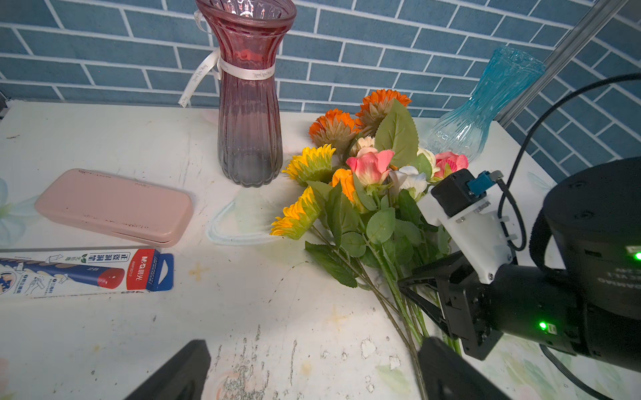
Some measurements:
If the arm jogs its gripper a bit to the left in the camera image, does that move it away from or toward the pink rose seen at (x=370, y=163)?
away from

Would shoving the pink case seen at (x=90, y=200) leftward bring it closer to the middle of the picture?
no

